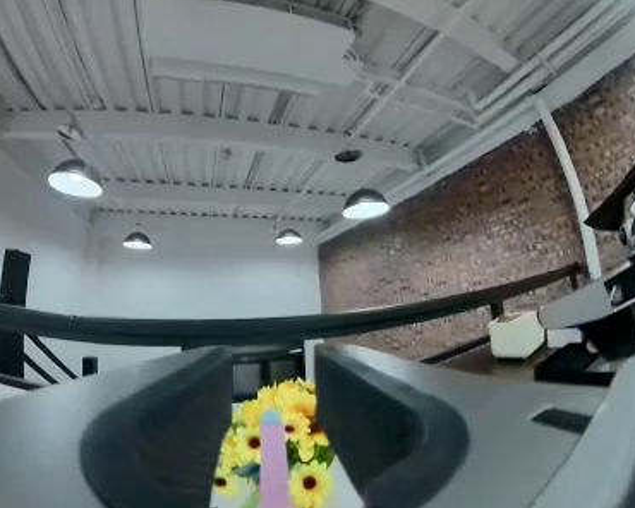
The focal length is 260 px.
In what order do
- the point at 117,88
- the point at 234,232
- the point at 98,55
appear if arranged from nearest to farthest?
the point at 98,55 < the point at 117,88 < the point at 234,232

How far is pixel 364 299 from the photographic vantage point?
16.043 ft

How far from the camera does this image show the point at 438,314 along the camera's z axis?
1087 mm

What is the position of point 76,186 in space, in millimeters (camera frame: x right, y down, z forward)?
(-2111, -550, 1636)

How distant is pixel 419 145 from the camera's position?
134.93 inches

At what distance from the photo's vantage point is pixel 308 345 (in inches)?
241.18

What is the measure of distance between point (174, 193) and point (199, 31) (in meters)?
3.10

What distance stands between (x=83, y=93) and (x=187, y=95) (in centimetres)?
111.2

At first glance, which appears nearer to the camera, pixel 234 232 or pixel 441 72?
pixel 441 72

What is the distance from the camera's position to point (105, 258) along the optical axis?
13.462 ft

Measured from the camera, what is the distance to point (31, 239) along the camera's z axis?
7.088ft

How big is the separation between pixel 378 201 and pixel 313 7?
6.226ft

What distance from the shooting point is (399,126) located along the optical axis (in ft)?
9.71

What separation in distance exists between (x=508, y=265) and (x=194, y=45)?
11.484 ft

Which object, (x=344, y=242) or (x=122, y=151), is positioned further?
(x=344, y=242)

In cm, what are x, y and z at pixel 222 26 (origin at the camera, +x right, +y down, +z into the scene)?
(-55.4, -142.7, 118.1)

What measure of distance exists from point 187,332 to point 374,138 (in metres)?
3.25

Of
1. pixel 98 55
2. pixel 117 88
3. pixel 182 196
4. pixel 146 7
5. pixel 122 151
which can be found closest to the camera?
pixel 146 7

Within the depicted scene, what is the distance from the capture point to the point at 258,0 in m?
1.16

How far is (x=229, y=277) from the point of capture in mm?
5271

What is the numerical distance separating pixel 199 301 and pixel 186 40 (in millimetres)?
4674

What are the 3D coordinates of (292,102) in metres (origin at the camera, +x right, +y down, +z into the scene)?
(-0.224, -1.587, 2.418)

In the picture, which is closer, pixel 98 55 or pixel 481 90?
pixel 98 55
